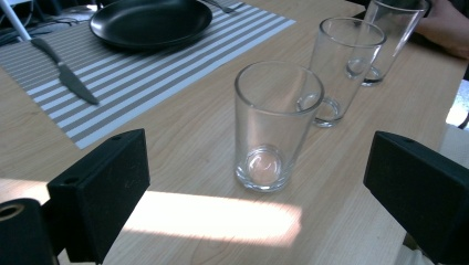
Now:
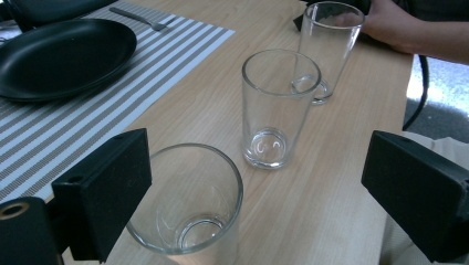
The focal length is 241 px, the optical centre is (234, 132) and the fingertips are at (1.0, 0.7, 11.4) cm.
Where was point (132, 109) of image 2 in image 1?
[204, 67]
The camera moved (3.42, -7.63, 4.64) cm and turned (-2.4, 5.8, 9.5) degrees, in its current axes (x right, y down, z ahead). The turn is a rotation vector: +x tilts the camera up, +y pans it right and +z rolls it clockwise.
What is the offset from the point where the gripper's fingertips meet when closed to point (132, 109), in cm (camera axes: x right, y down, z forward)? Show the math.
Match in image 1: (204, 67)
Lens distortion: small
Corrected for the turn = (204, 67) rotated by (2.4, -5.8, -9.5) degrees = (167, 63)
Disparity in y = 63 − 109 = -46 px
Pixels from centre = 63 − 132 = -69 px
Depth = (focal length × move down − pixels from centre × move ahead) ÷ disparity = (241 × (-7.63) − (-69) × 4.64) ÷ (-46) = (-1838.83 − (-320.16)) ÷ (-46) = -1518.67 ÷ (-46) = 33.0 cm
Right of the camera = (x − centre x) × depth ÷ focal length = (132 − 234) × 33.0 ÷ 241 = -14.0 cm
Down from the camera = (y − centre y) × depth ÷ focal length = (109 − 132) × 33.0 ÷ 241 = -3.1 cm
From the fingertips = (right, down, depth) − fingertips = (-14.0, -3.1, 33.0) − (1.0, 0.7, 11.4) = (-15.0, -3.8, 21.6) cm
Between the fingers? no
